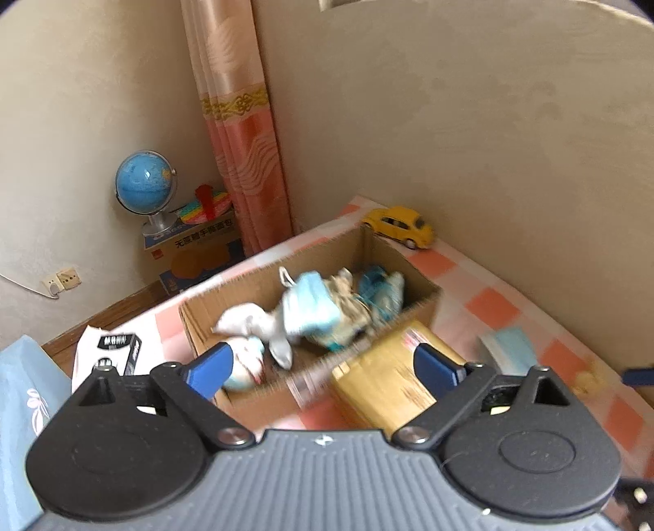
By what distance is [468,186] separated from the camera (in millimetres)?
354

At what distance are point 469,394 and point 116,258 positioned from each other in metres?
1.290

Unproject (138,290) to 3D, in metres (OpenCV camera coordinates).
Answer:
(-0.798, 0.067, 1.143)

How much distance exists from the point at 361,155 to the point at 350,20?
0.249m

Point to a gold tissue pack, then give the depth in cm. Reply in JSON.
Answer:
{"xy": [392, 380], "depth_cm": 21.6}

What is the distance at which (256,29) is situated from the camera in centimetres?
58.8

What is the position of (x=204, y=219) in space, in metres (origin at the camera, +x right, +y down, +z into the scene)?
(-0.388, -0.182, 0.938)

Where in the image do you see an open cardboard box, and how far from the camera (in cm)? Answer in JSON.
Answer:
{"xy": [261, 286], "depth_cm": 32.7}

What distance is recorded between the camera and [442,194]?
1.312 feet

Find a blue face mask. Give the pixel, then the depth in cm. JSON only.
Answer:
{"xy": [310, 302], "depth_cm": 27.4}

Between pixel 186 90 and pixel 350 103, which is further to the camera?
pixel 186 90

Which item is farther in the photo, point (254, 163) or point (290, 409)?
point (254, 163)

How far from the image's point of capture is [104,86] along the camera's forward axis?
2.220 ft

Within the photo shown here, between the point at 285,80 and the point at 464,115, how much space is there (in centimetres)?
47.5

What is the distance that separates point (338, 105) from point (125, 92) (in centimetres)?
80.7

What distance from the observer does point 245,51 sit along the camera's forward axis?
582 mm

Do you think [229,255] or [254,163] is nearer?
[254,163]

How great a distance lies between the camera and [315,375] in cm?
23.3

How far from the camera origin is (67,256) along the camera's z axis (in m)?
0.881

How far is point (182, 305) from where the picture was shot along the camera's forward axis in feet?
0.945
